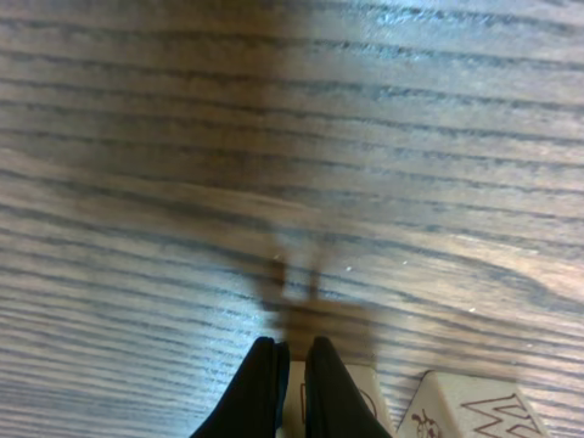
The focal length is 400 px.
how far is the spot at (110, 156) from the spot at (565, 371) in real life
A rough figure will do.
~0.14 metres
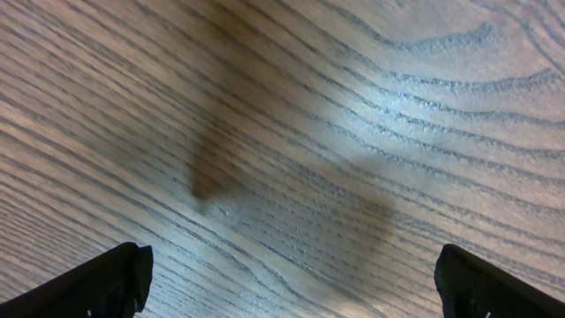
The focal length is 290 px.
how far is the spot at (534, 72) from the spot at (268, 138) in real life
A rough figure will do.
~0.11 metres
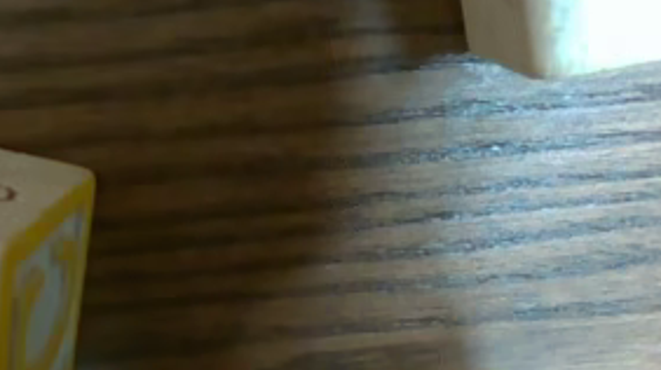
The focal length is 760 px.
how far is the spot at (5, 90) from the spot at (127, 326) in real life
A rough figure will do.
~0.03 metres
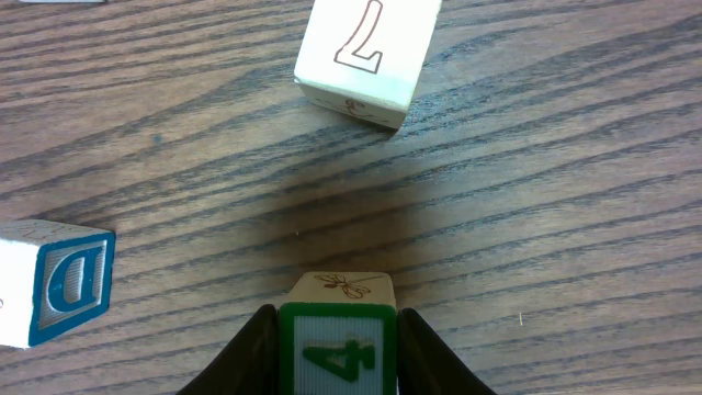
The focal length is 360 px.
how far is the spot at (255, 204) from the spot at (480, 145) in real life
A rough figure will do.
~0.08 metres
